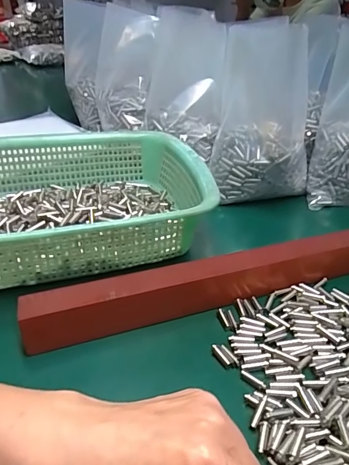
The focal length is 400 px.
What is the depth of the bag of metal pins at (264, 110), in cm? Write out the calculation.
Edge pixels: (261, 21), (258, 200)
Real span ≈ 23.2 cm
Apparent span = √((261 - 258)² + (200 - 21)²) = 179 px
Depth = focal length · real span / apparent span = 400 · 23.2 / 179 = 51.8 cm
